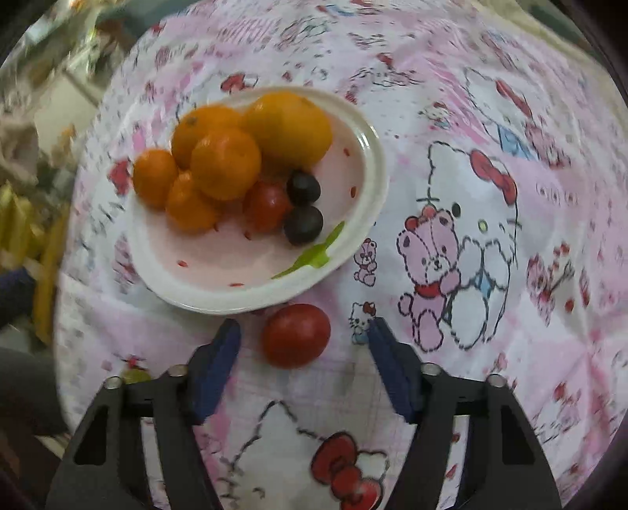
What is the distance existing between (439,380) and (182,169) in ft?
0.639

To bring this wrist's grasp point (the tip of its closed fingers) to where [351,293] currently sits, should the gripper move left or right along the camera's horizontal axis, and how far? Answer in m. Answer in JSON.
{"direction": "right", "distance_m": 0.026}

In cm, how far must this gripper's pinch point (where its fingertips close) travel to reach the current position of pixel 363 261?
4.9

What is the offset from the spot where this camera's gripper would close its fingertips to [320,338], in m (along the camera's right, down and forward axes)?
(0.007, 0.002, -0.013)

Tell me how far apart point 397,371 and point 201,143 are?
0.494 feet

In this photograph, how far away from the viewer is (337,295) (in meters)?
0.136

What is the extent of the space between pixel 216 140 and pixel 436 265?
5.60 inches

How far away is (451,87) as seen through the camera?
0.521ft

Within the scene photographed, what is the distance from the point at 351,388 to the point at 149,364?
143mm

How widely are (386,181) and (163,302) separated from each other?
0.558 ft

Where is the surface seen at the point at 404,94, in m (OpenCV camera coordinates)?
(0.092, -0.153, 0.169)

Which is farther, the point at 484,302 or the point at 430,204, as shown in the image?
the point at 430,204

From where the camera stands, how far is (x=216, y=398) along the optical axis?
0.251ft

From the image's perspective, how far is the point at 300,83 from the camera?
18.7 cm

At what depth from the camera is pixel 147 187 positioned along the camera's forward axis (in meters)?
0.143

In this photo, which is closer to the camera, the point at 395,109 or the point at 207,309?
the point at 207,309

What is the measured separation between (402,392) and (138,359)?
0.180 meters

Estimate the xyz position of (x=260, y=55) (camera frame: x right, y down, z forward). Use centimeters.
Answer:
(-5.6, -26.6, 22.4)

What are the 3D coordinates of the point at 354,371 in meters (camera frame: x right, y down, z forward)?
(0.027, 0.060, 0.120)

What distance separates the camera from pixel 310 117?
13.4 cm

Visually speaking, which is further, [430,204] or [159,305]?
[159,305]

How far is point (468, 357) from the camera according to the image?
4.16 inches

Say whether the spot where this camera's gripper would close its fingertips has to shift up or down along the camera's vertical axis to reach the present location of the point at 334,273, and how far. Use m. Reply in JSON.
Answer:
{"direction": "up", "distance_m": 0.029}

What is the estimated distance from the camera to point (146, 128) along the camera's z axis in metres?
0.202

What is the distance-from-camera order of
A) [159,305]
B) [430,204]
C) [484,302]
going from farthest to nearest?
[159,305] → [430,204] → [484,302]

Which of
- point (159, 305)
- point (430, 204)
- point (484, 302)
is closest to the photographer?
point (484, 302)

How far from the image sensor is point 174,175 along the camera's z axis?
148 mm
